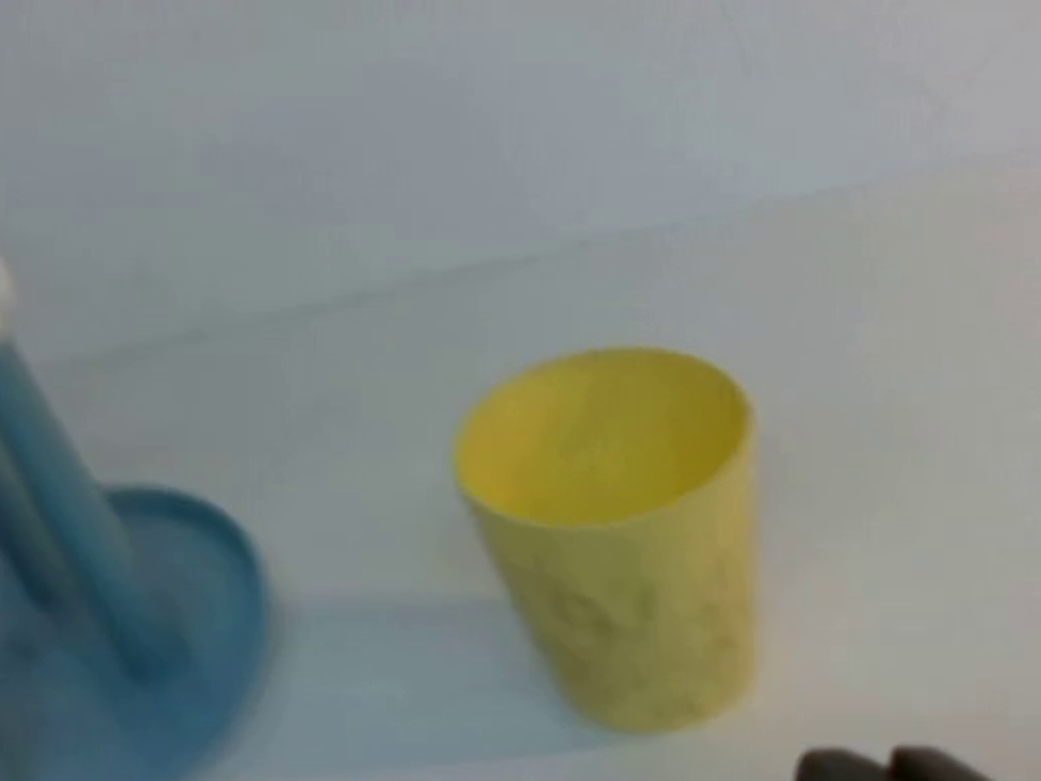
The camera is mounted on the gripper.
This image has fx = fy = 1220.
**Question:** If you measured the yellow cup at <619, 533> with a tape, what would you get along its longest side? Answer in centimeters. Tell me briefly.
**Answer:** I'd say 10.5 cm.

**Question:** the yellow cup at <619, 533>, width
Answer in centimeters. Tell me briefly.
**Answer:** It measures about 6.9 cm.

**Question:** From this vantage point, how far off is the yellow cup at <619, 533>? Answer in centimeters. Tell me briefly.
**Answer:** Depth: 28.3 cm.

